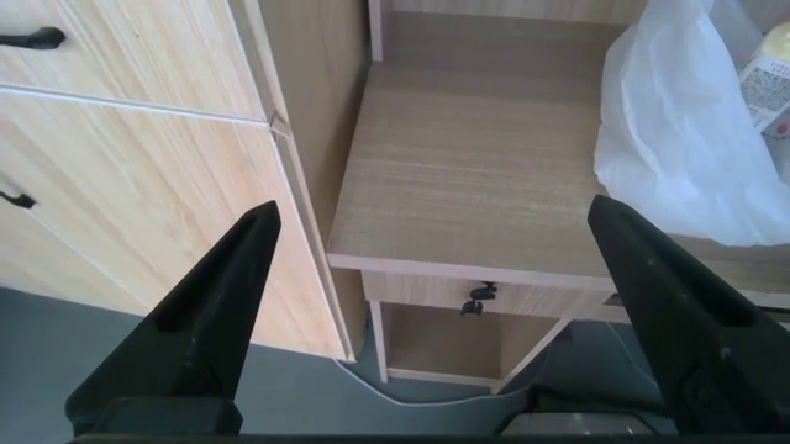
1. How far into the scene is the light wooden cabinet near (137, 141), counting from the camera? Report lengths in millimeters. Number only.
406
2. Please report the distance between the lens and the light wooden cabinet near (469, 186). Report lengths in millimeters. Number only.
462
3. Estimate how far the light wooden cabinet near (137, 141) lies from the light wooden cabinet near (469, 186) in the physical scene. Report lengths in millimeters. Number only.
352
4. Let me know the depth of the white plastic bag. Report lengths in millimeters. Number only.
395
